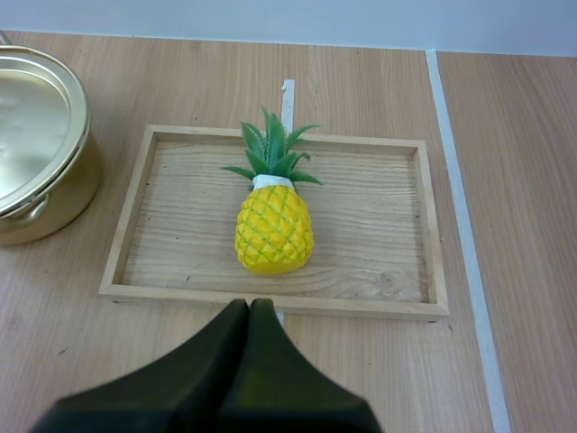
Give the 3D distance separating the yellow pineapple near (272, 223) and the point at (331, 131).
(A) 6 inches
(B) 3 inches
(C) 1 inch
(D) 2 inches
A
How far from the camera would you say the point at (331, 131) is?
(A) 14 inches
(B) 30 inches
A
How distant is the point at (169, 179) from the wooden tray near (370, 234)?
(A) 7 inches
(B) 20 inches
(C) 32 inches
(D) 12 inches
A
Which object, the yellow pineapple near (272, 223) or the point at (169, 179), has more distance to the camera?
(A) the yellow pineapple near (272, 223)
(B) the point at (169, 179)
B
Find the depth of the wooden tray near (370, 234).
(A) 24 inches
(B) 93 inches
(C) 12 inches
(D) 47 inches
C
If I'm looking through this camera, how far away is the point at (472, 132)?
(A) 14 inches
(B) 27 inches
A
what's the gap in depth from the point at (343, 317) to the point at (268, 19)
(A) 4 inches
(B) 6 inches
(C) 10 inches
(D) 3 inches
A
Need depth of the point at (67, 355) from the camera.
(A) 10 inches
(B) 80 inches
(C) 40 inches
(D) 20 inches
A
